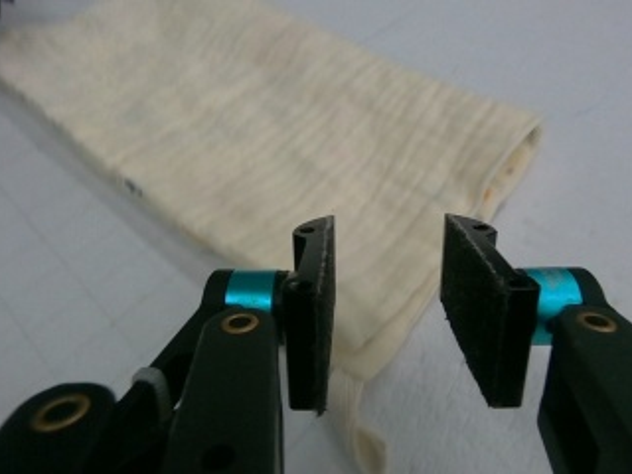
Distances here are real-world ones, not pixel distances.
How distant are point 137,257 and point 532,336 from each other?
0.500ft

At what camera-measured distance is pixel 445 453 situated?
124 millimetres

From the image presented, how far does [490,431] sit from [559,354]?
7.5 centimetres

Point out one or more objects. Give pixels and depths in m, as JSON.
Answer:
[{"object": "cloth", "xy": [222, 127], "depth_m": 0.222}]

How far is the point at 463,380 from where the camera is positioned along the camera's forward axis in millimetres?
137

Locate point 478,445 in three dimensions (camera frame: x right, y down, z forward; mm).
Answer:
(49, 62, 125)

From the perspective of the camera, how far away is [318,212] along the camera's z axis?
0.184 meters

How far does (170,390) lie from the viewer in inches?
2.80

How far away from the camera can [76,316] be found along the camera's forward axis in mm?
163

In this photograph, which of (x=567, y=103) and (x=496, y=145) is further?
(x=567, y=103)

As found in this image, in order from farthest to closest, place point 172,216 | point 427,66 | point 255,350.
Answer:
point 427,66
point 172,216
point 255,350

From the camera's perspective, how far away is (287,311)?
0.250 feet

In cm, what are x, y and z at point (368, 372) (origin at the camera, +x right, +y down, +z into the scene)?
(1.7, 4.5, 14.1)

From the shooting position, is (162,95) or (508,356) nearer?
(508,356)

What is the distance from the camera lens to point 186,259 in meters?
0.175

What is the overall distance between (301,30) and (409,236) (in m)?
0.142

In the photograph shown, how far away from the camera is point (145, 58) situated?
0.882 feet

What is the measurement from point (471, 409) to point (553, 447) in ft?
0.222
